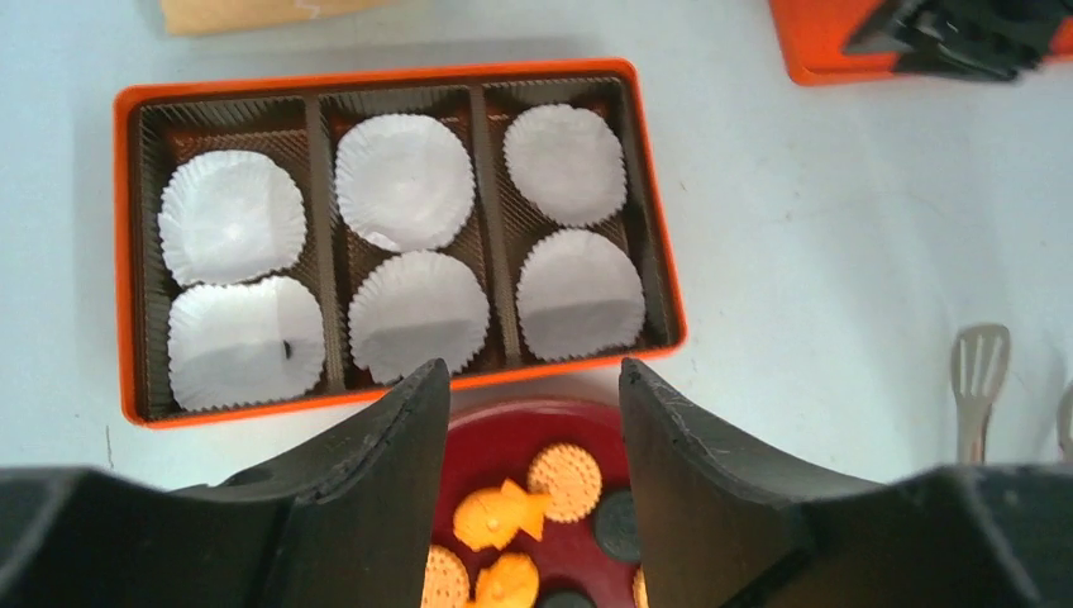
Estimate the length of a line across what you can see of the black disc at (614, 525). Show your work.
Real span ≈ 4.2 cm
Endpoints: (610, 493), (619, 561)
Span in pixels = sqrt((619 - 610)^2 + (561 - 493)^2) = 69 px
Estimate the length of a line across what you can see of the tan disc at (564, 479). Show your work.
Real span ≈ 5.0 cm
Endpoints: (545, 448), (587, 514)
Span in pixels = sqrt((587 - 545)^2 + (514 - 448)^2) = 78 px
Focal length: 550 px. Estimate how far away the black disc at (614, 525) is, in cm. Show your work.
Depth = focal length * real span / span in pixels = 550 * 4.2 / 69 = 33.5 cm
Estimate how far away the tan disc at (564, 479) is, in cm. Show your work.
Depth = focal length * real span / span in pixels = 550 * 5.0 / 78 = 35.3 cm
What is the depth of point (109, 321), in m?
0.342
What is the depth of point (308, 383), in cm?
33.6
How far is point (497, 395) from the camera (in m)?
0.364
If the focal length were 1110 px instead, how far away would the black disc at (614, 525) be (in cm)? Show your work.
Depth = focal length * real span / span in pixels = 1110 * 4.2 / 69 = 67.6 cm
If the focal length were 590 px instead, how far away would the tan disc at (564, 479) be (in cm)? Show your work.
Depth = focal length * real span / span in pixels = 590 * 5.0 / 78 = 37.8 cm
